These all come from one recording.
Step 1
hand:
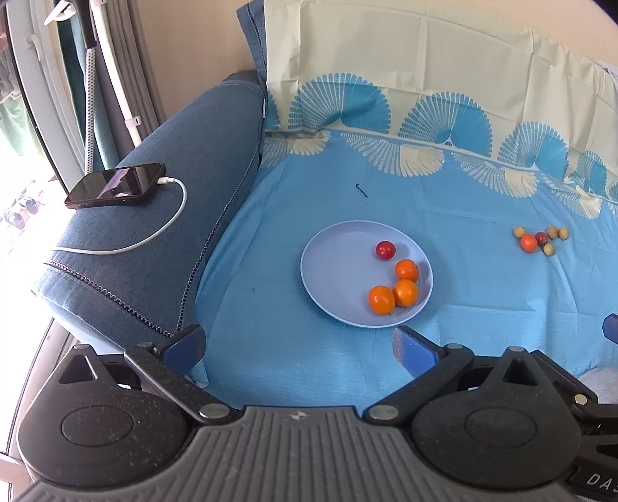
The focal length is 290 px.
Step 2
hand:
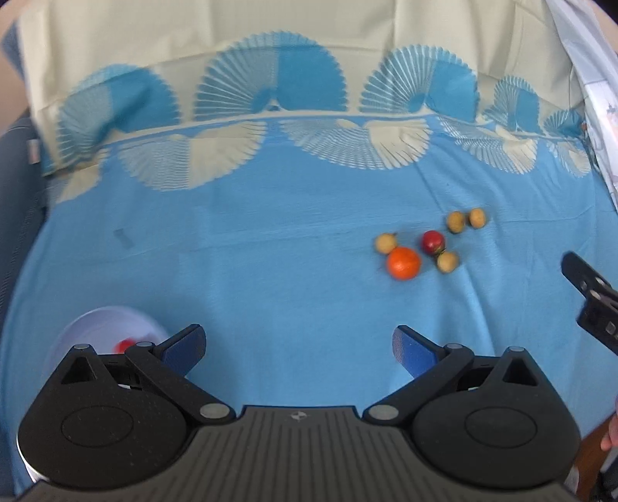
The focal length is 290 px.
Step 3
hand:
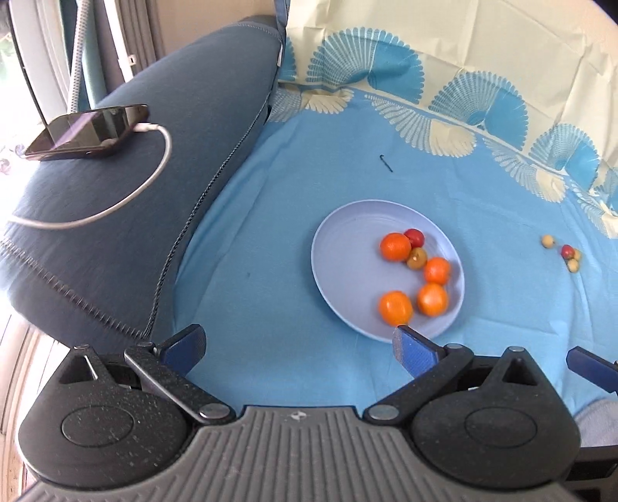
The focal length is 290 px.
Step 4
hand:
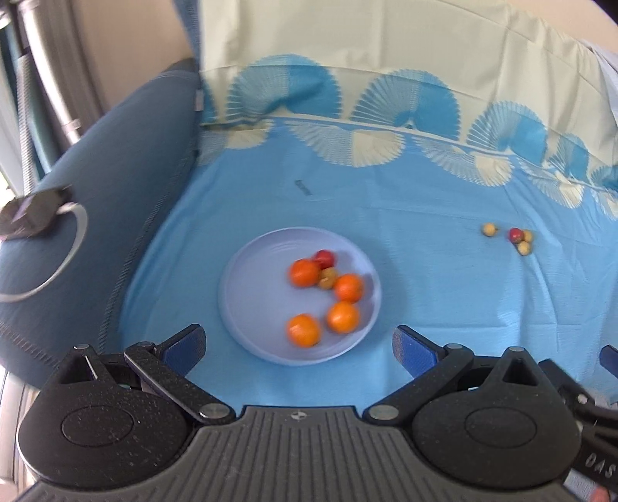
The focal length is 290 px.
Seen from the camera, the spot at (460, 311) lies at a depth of 35.0 cm.
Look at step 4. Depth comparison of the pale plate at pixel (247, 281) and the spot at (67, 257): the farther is the pale plate at pixel (247, 281).
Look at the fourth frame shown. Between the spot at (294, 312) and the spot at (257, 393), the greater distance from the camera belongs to the spot at (294, 312).
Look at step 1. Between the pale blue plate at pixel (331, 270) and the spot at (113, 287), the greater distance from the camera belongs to the pale blue plate at pixel (331, 270).
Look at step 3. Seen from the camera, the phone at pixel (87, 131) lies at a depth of 20.8 cm.
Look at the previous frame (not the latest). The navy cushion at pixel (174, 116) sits 27.1 cm from the camera.
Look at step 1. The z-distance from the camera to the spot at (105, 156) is 68.2 cm.
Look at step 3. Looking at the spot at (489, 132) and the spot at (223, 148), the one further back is the spot at (489, 132).
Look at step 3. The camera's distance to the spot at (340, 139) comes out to 47.0 cm.
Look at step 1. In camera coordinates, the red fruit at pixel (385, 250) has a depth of 42.6 cm.
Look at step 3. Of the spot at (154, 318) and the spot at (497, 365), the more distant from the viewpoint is the spot at (154, 318).
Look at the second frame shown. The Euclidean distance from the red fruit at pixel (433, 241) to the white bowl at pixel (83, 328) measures 42.7 cm.
